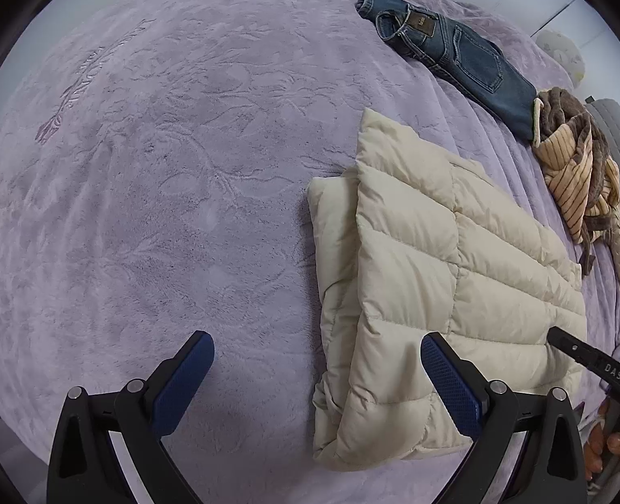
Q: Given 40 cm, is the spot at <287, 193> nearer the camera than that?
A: Yes
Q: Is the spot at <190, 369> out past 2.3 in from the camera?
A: Yes
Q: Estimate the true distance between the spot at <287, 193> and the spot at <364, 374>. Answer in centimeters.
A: Approximately 13.6 cm
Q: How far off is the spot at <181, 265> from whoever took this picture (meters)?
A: Approximately 0.154 m
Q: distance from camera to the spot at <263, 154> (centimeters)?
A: Approximately 18.7 cm
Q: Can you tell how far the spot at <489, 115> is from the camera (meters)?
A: Approximately 0.312 m
